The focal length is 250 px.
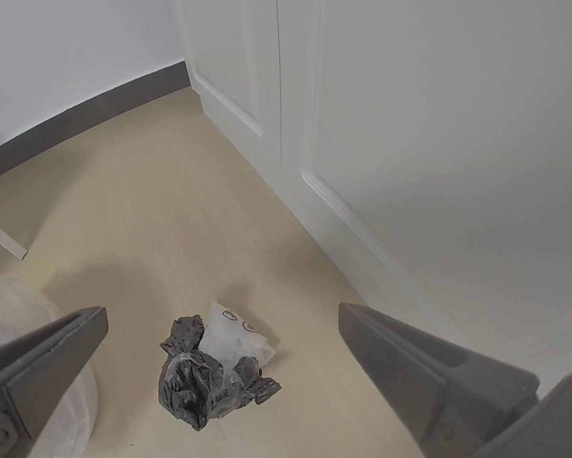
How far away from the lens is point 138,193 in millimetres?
481

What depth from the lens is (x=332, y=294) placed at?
1.309ft

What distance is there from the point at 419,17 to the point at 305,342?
373 millimetres

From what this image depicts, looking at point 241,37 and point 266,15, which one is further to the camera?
point 241,37

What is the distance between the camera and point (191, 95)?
27.48 inches

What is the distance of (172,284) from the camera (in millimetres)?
387

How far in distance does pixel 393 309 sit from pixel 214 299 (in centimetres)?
24.9

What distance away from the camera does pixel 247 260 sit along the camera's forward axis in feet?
1.38

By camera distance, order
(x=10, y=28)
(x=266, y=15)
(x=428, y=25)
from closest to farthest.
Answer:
(x=428, y=25), (x=266, y=15), (x=10, y=28)

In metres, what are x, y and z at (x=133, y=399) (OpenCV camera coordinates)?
(-0.195, 0.254, 0.289)

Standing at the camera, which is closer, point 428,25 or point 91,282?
point 428,25

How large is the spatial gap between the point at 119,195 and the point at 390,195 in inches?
20.52

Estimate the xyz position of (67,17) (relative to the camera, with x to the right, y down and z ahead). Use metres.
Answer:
(-0.534, -0.535, 0.343)

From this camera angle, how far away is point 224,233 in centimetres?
44.5

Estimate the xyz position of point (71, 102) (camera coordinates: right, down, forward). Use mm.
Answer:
(-624, -364, 512)

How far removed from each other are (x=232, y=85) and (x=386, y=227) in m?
0.31

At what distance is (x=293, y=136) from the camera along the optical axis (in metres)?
0.30

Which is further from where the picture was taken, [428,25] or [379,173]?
[379,173]

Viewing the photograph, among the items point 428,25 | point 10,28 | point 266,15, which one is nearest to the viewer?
point 428,25

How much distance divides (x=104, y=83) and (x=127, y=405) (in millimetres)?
802

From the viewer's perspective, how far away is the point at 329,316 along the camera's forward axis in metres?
0.38

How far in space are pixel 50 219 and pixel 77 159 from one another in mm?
214

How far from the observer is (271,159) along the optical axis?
0.39 metres
